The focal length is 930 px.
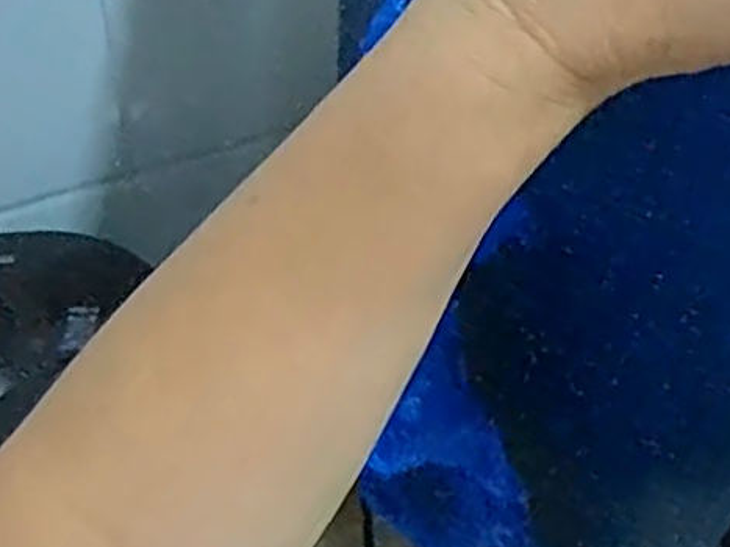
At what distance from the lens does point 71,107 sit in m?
0.633

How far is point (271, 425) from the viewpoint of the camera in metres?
0.217

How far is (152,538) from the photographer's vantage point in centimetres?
21.8

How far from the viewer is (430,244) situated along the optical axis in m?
0.215

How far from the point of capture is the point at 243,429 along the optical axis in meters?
0.216

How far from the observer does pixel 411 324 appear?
0.739ft

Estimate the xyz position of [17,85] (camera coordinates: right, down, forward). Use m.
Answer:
(-0.236, -0.127, 0.602)

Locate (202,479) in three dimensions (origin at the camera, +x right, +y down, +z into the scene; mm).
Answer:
(-38, 46, 217)

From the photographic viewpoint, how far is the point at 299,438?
22.0 cm

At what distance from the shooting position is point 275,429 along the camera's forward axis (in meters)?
0.217

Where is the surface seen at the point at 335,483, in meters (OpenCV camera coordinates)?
(-0.009, 0.051, 0.239)

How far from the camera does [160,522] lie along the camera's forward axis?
21.8 centimetres
